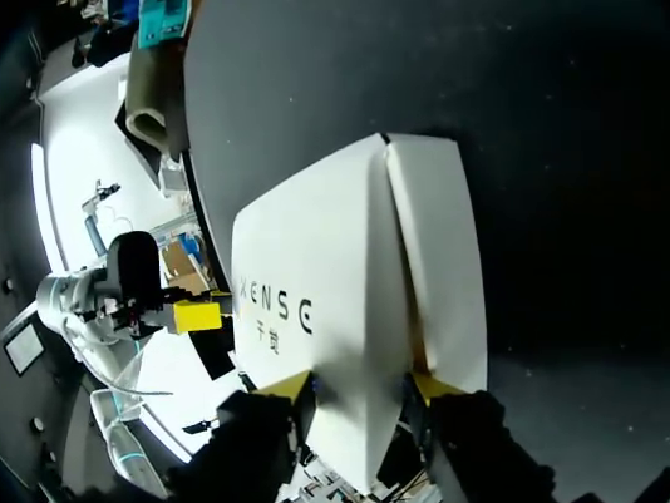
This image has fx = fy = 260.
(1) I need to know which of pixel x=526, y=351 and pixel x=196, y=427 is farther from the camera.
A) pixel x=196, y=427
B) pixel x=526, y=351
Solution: A) pixel x=196, y=427
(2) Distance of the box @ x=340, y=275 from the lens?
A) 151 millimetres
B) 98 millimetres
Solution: B) 98 millimetres
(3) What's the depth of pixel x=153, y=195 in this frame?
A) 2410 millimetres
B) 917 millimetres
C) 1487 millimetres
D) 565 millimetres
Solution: A) 2410 millimetres
